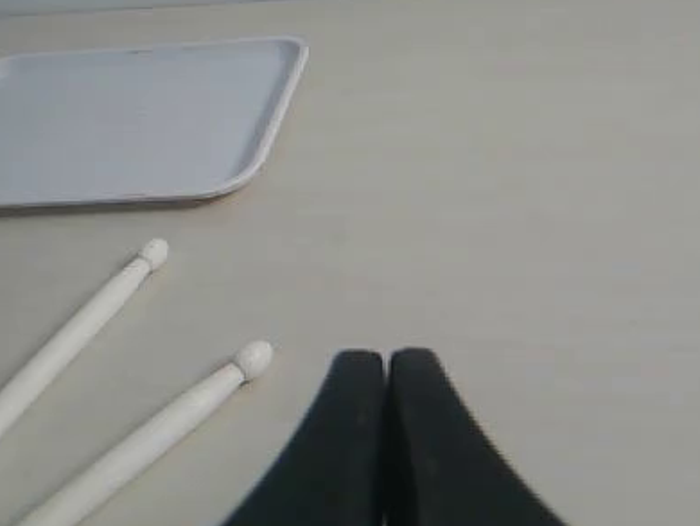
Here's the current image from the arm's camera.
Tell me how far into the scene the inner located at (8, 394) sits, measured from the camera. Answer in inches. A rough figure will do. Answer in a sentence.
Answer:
I'd say 16in.
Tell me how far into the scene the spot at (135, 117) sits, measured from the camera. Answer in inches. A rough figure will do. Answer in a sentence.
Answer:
I'd say 23in.
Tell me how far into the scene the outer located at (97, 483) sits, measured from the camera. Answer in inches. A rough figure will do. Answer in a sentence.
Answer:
I'd say 14in.
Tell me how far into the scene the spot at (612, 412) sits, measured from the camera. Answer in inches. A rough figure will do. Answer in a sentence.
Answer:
I'd say 13in.
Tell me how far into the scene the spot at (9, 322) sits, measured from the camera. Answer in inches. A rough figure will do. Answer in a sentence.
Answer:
I'd say 17in.
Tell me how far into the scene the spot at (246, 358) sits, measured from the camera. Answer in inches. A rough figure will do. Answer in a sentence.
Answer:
I'd say 15in.
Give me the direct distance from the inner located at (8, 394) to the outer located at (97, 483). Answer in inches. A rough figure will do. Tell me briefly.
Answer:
Estimated: 3in.
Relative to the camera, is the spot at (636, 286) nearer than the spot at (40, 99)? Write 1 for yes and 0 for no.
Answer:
1
